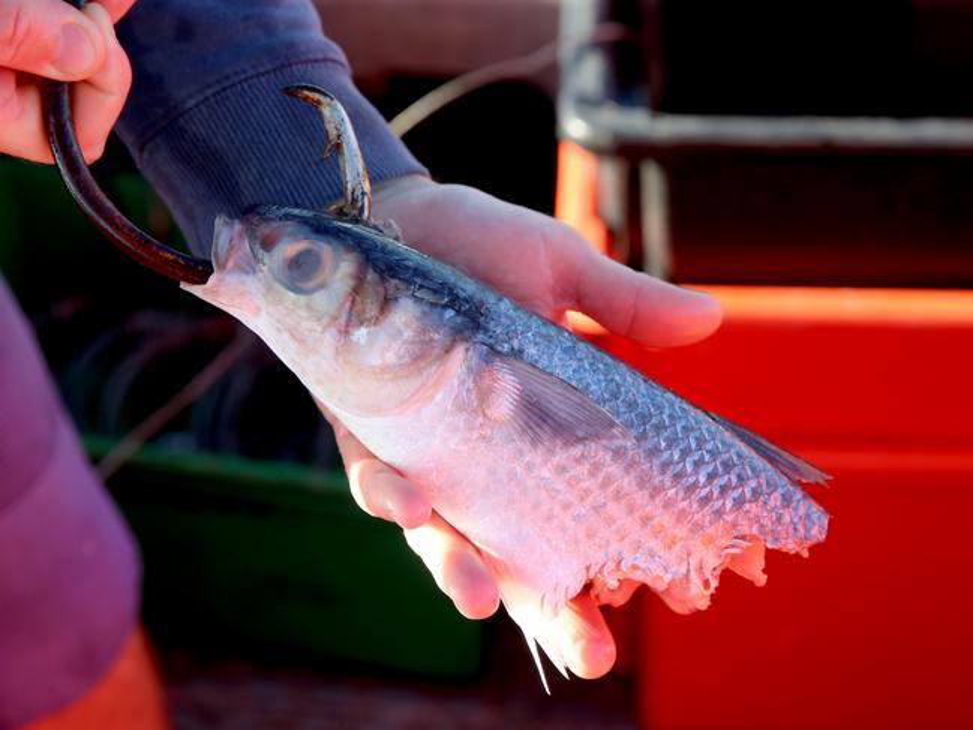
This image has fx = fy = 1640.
What distance separates the green plastic crate from the camera? Use inches. Answer in JSON.
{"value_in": 36.3}
